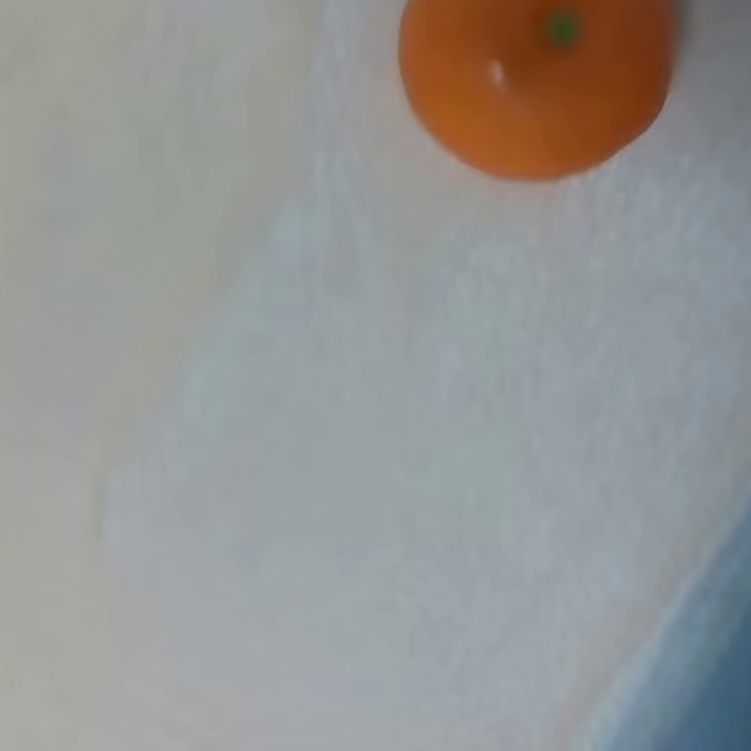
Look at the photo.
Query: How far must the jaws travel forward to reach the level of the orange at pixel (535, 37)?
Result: 21.4 cm
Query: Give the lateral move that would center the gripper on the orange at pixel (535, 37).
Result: right by 3.4 cm
